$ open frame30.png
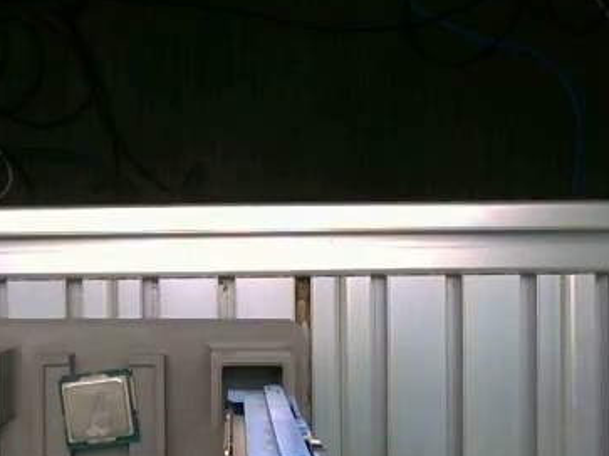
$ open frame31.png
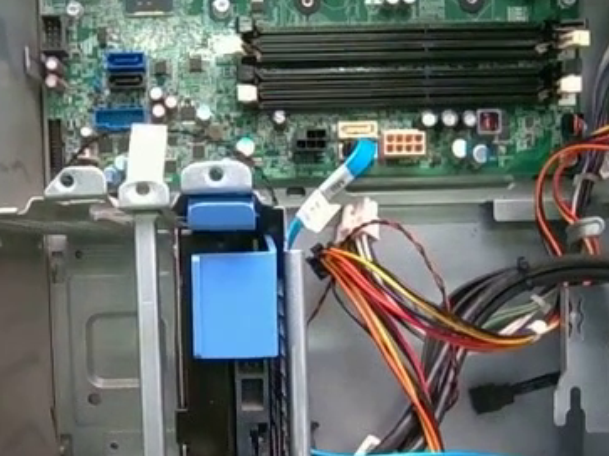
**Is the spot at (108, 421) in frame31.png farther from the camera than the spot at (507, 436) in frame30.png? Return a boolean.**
False

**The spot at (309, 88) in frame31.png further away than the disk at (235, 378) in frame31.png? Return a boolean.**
True

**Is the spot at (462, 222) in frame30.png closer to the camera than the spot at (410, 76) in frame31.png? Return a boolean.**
False

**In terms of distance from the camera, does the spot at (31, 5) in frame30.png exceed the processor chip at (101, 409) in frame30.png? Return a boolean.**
True

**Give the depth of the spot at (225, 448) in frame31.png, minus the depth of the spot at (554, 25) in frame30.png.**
-111.7 cm

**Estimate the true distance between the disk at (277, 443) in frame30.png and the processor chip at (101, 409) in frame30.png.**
Around 17.1 cm

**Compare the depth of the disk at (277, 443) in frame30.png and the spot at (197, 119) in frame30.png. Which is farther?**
The spot at (197, 119) in frame30.png

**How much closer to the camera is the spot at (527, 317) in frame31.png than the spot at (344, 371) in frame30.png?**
6.6 cm

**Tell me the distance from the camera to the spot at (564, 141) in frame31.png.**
Around 32.4 cm

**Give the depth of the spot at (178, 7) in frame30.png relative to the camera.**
Around 120.5 cm

